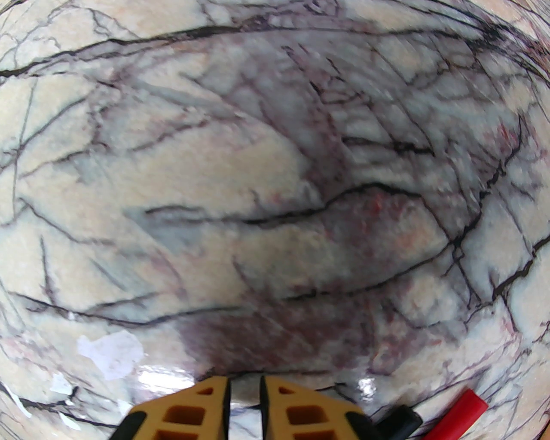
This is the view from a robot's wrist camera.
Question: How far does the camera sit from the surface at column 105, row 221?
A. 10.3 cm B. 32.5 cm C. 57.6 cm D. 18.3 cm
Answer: A

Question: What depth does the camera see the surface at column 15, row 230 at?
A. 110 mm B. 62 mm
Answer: A

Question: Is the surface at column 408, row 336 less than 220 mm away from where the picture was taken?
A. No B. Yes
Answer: B

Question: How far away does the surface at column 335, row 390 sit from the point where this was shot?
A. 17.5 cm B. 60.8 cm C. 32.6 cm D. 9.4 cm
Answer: D

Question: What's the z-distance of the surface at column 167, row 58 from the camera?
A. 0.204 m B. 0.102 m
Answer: B

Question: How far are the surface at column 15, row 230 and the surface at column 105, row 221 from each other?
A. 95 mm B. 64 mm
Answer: B

